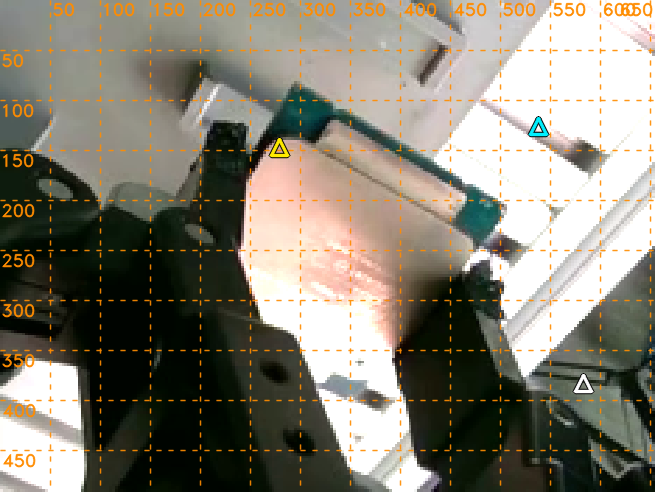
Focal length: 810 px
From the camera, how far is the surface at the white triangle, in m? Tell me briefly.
Around 1.297 m.
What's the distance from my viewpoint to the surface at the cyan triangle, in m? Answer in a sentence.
The camera is 0.262 m from the surface at the cyan triangle.
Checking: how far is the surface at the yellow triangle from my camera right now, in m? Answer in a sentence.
The surface at the yellow triangle sits about 0.133 m away.
